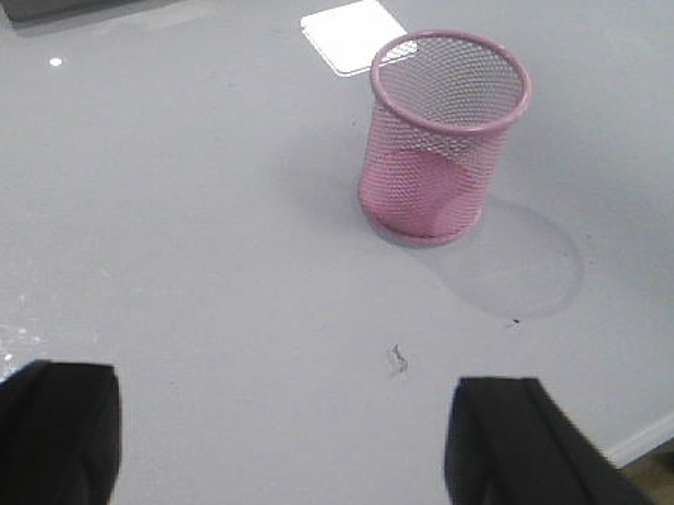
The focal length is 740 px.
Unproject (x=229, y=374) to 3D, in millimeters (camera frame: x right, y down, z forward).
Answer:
(-59, 67, 400)

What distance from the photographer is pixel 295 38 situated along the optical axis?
1.937 ft

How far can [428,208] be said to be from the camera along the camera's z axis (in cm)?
44.5

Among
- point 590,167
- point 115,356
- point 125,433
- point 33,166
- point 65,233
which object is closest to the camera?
point 125,433

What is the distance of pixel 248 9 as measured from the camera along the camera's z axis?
60.8cm

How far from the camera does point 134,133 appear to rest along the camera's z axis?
1.667ft

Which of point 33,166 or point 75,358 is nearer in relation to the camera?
point 75,358

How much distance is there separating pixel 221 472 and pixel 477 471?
290 mm

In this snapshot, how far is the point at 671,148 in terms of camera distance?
1.794ft

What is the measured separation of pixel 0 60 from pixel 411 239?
0.337m

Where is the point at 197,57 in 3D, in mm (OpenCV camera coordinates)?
(-107, -150, 564)

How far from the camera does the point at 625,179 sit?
20.58 inches

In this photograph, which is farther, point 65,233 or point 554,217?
point 554,217

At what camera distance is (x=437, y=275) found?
45.5cm

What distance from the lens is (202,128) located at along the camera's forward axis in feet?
1.696

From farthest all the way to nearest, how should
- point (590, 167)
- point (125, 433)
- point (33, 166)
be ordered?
point (590, 167)
point (33, 166)
point (125, 433)

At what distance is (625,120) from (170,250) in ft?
1.138

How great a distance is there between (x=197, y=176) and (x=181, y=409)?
0.169m

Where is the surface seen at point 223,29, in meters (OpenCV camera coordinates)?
(-0.091, -0.180, 0.590)

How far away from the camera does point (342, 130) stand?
0.528 m

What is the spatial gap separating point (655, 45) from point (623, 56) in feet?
0.111

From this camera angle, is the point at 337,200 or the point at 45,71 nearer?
the point at 337,200

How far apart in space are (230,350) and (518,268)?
0.185 m
